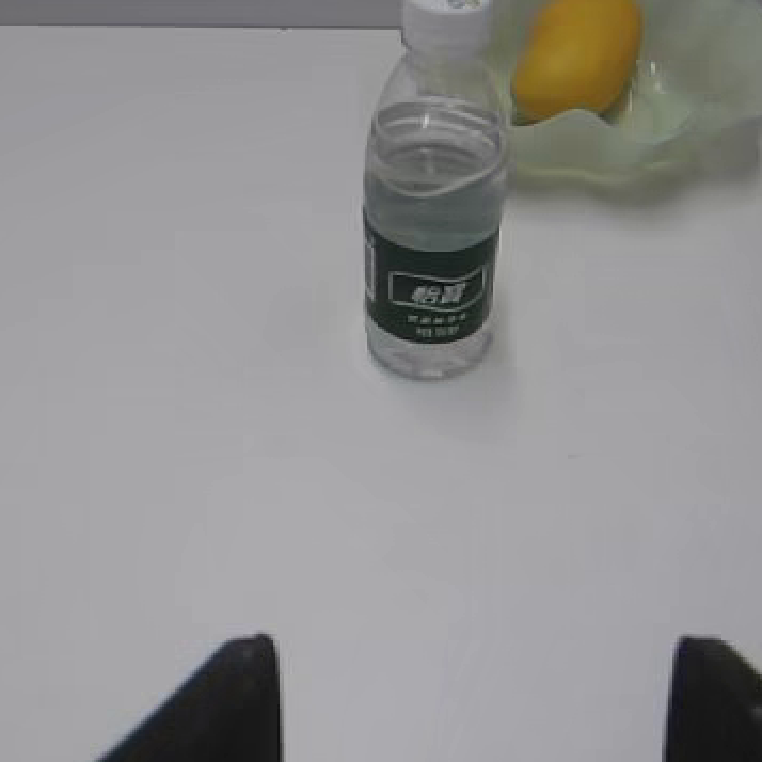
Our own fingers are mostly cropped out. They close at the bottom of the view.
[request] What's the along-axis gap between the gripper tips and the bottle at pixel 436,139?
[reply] Roughly 30.7 centimeters.
